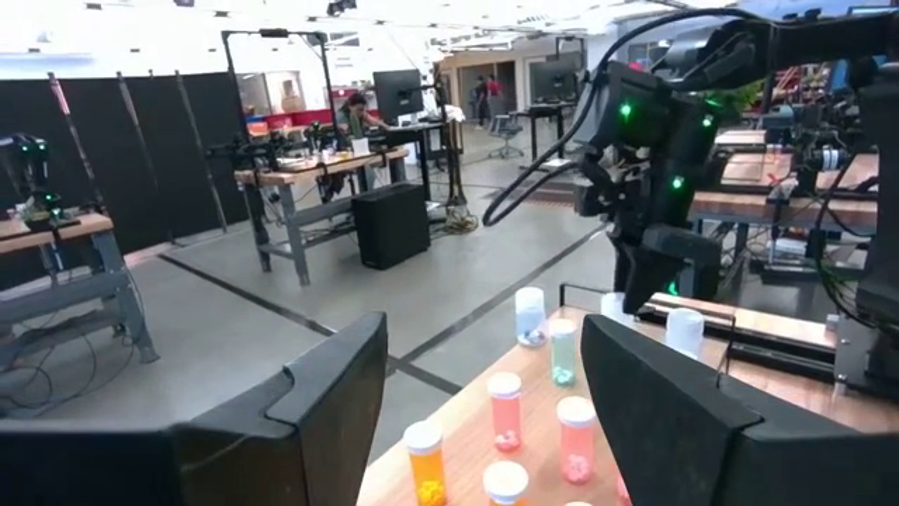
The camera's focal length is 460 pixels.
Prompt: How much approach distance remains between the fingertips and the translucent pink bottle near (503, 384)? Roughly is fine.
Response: 21 cm ahead.

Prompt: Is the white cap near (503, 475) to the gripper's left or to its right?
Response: right

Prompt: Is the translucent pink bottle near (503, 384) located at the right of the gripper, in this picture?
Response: yes

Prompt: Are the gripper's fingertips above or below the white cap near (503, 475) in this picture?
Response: The gripper's fingertips appear above the white cap near (503, 475) in the picture.

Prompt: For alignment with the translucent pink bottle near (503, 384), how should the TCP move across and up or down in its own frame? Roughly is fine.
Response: Go 3 cm to the right and 16 cm down.

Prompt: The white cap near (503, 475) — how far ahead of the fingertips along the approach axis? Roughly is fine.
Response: Looks like 12 cm.

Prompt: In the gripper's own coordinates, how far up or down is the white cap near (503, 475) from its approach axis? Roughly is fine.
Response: In the tool frame, the vertical correction needed to align with the white cap near (503, 475) is 16 cm down.

